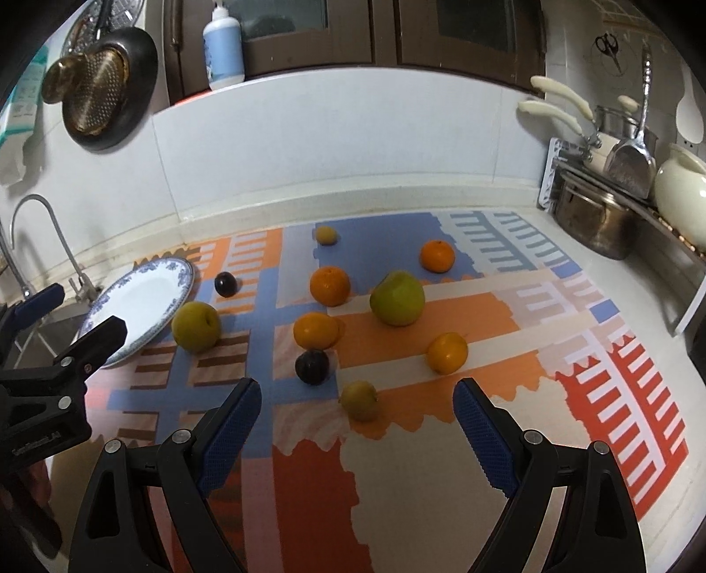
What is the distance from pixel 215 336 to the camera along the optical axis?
0.23m

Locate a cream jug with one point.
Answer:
(680, 184)

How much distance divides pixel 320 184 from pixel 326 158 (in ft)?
0.15

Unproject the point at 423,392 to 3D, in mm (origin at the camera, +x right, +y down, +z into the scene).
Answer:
(51, 69, 198)

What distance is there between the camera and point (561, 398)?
176 mm

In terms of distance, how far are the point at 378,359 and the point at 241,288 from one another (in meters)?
0.19

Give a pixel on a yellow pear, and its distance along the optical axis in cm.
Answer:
[195,325], 21.2 cm

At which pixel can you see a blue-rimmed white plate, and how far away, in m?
(177, 273), 0.329 m

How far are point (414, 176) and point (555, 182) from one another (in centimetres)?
30.8

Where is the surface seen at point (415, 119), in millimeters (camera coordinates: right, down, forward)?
(94, -297, 358)

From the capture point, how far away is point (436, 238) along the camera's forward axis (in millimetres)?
372

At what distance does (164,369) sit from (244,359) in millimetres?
94

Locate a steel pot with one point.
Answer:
(591, 221)

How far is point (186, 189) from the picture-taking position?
36.2 cm

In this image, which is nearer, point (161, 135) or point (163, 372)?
point (163, 372)

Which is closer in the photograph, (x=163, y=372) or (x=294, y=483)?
(x=294, y=483)

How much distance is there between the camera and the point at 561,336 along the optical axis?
225mm

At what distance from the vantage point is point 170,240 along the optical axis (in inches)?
15.63

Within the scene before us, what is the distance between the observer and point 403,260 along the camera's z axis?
0.33 metres

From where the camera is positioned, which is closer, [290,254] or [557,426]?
[557,426]

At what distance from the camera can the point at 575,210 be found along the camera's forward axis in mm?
357

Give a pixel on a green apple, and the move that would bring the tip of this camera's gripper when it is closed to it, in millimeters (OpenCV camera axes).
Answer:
(397, 298), offset (32, -41, 95)
